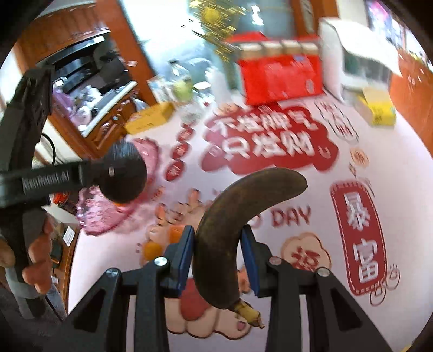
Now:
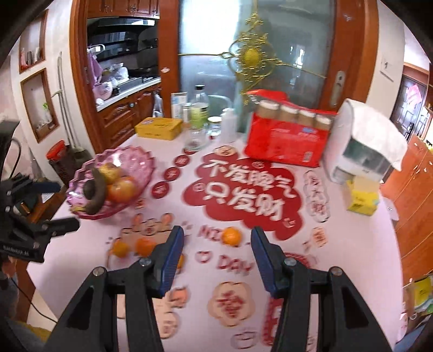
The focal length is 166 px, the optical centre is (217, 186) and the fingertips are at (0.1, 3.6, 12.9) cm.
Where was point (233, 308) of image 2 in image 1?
[309, 266]
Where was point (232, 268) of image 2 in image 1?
[288, 221]
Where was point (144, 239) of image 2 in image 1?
[175, 228]
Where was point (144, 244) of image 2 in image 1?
[177, 233]
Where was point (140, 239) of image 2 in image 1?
[170, 230]
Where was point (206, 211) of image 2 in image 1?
[233, 171]
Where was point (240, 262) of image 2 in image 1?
[295, 211]
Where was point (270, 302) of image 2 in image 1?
[343, 245]
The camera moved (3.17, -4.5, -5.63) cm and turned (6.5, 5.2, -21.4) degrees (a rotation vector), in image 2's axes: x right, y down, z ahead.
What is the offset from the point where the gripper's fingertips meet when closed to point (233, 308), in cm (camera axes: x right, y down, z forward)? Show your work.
Match in image 1: (309, 266)
Lens distortion: too large to triangulate
Depth by eye ≈ 24.4 cm
Right of the camera ≈ 3.0 cm
Down from the camera ≈ 22.4 cm
From the fingertips = (right, down, depth) − fingertips = (3.0, 22.4, 24.4) − (0.1, 3.6, 12.9) = (2.9, 18.8, 11.5) cm
Between the fingers? no
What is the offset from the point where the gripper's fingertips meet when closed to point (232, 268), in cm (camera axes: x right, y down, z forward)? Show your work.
Match in image 1: (288, 221)
Lens distortion: too large to triangulate
Depth by eye ≈ 30.2 cm
Right of the camera ≈ 3.0 cm
Down from the camera ≈ 16.3 cm
From the fingertips = (right, down, depth) − fingertips = (3.0, 16.3, 30.2) − (0.1, 3.6, 12.9) = (2.9, 12.7, 17.3) cm
Between the fingers? no
